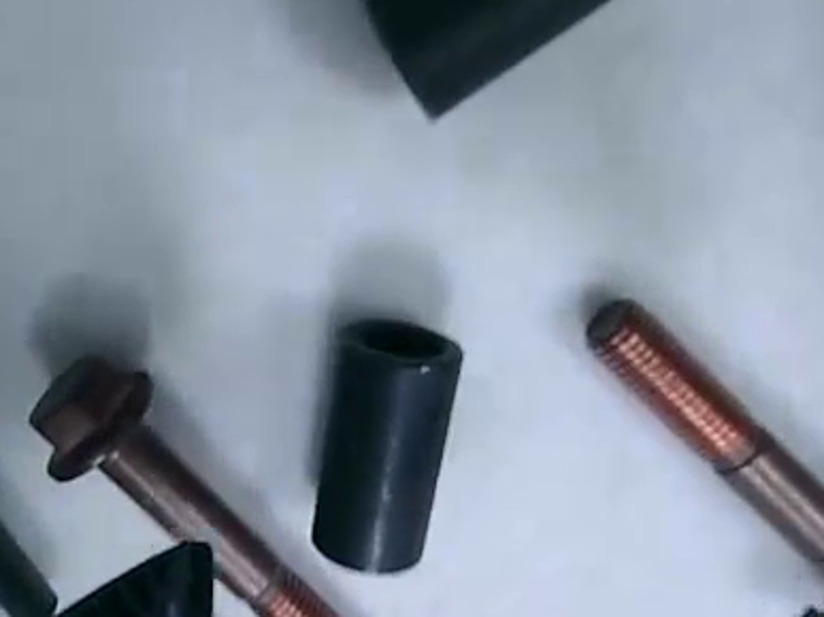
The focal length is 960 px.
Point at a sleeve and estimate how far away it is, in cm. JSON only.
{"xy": [384, 443], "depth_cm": 12.9}
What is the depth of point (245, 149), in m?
0.13
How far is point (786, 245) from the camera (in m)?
0.13
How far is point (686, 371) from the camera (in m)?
0.13
